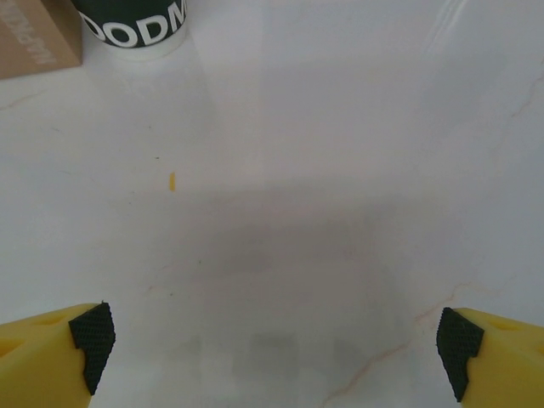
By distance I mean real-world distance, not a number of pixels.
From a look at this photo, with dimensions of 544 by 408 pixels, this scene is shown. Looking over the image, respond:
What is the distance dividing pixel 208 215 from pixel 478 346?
5.20 inches

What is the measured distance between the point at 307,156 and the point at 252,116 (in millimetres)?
43

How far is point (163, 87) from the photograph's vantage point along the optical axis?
0.21m

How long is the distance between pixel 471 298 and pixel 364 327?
56 millimetres

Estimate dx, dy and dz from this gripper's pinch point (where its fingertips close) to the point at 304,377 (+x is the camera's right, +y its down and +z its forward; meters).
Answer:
(0.014, 0.043, 0.052)

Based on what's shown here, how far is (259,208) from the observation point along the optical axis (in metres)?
0.18

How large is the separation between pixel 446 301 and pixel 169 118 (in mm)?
183

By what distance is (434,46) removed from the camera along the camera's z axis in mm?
236

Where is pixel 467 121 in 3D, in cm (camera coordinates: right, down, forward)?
(12.3, -5.1, 20.8)

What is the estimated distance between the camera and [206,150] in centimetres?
19.5

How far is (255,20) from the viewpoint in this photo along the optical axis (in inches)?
9.59

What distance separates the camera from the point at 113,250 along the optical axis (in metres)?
0.17

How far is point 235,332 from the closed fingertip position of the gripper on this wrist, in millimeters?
67

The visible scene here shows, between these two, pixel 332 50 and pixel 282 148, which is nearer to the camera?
pixel 282 148

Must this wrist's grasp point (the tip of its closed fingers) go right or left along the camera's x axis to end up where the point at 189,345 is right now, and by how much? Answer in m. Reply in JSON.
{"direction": "left", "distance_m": 0.038}

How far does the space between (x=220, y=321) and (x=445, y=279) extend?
11.3 centimetres

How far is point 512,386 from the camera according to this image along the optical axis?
0.220ft

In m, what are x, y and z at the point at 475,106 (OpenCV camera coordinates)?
(0.132, -0.063, 0.213)

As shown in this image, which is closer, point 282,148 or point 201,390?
point 201,390

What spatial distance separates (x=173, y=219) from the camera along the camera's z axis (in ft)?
0.58

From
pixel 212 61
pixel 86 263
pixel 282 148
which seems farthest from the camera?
pixel 212 61

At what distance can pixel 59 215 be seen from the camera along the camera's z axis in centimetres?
17.6

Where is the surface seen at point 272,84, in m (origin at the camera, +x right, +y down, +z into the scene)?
(0.001, -0.078, 0.217)

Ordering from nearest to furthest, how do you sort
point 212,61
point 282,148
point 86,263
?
point 86,263 → point 282,148 → point 212,61

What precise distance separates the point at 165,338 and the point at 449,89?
22.6 centimetres

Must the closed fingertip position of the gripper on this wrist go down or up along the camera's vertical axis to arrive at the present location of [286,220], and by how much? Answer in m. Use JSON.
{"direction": "up", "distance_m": 0.025}

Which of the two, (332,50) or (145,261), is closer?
(145,261)
